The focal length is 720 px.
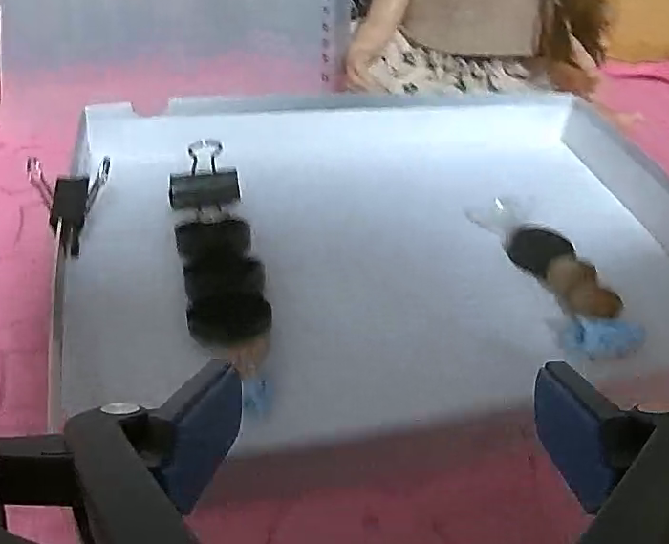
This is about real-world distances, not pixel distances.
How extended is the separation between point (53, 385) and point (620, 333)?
0.724 feet

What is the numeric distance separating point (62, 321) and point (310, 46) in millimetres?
260

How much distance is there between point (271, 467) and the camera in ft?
0.677

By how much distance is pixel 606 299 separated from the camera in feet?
0.964

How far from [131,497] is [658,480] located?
6.3cm

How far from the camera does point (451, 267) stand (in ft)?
1.068

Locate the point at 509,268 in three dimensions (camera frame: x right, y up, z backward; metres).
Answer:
(0.082, 0.001, -0.328)

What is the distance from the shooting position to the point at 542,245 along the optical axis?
33.3 cm

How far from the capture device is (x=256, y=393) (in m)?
0.253

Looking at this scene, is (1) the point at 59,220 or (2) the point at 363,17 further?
(2) the point at 363,17

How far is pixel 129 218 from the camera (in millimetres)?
328

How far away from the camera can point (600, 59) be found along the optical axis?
0.471 m

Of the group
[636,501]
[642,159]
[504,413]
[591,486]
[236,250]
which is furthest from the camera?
[642,159]

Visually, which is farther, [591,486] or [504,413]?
[504,413]

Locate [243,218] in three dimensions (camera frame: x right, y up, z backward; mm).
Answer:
(-44, 25, -337)

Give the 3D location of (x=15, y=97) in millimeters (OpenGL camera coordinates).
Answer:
(-192, 99, -388)

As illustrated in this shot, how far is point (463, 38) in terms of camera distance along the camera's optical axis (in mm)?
446

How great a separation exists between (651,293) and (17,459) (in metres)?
0.303

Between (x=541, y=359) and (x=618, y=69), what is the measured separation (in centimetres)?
37.3

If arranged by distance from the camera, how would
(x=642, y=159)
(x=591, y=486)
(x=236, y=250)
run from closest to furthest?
(x=591, y=486), (x=236, y=250), (x=642, y=159)

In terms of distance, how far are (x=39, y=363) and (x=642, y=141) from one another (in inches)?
16.00

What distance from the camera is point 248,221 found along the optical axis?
336mm

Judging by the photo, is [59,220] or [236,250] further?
[236,250]
